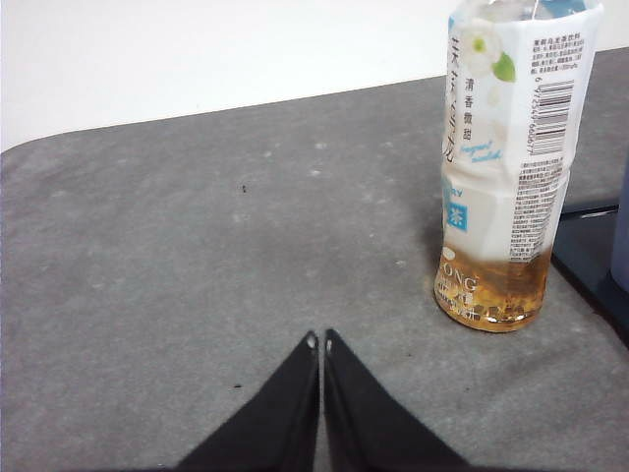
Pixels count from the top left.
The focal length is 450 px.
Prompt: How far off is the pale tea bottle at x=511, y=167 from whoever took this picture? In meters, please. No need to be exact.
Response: approx. 0.17 meters

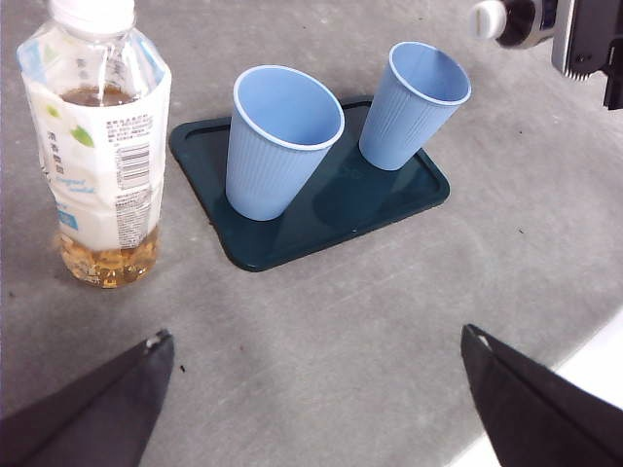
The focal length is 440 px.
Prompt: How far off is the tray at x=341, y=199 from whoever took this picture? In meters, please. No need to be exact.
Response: approx. 0.43 meters

